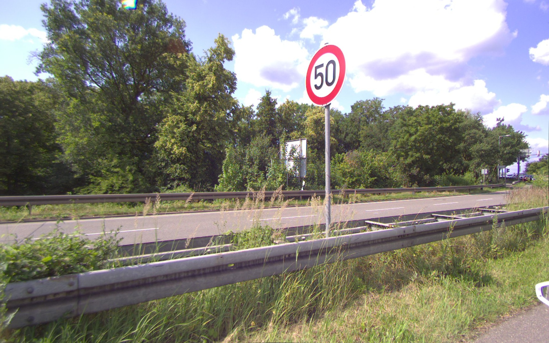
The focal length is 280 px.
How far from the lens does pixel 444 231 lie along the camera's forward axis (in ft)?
14.3

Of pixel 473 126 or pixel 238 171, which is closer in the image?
pixel 238 171

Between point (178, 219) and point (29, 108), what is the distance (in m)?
21.4

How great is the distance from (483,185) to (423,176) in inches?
478

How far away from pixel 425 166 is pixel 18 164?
38028 mm

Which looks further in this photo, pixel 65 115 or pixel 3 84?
pixel 3 84

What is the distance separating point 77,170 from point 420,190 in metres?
28.0

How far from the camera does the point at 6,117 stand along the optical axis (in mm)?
20948

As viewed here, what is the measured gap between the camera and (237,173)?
1669 centimetres

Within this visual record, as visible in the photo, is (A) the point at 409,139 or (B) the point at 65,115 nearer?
(B) the point at 65,115

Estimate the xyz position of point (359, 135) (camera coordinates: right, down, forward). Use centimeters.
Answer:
(1663, -737, 5671)

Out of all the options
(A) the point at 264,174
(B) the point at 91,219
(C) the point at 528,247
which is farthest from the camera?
(A) the point at 264,174

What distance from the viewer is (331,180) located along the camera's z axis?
72.1 ft

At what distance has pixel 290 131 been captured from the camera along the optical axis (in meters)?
41.0

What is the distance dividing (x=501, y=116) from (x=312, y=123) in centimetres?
4160

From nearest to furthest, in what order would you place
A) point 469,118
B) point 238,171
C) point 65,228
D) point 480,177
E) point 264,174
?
point 65,228 → point 238,171 → point 264,174 → point 480,177 → point 469,118

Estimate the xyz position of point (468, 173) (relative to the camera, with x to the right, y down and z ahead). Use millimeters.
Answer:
(25181, -15, 37010)

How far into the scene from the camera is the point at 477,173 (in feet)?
123

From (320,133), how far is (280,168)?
30555 mm

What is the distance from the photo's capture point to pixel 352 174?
25768 millimetres

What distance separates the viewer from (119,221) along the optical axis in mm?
9125

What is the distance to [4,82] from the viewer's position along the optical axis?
2423 cm

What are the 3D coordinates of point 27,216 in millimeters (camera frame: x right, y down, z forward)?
(-8344, 1395, 9428)
